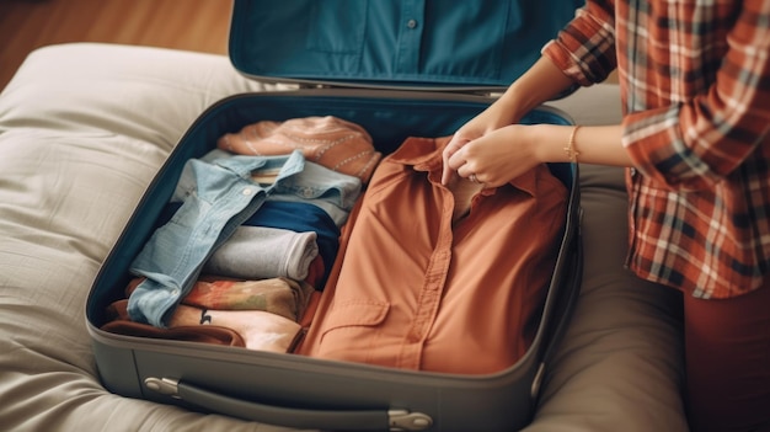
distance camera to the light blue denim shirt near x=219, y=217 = 5.6 ft.
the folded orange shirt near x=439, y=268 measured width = 1.0 ft.
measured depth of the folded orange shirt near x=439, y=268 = 5.2 ft.
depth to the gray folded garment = 5.4 ft.
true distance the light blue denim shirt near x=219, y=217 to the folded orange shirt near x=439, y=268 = 1.1 ft.
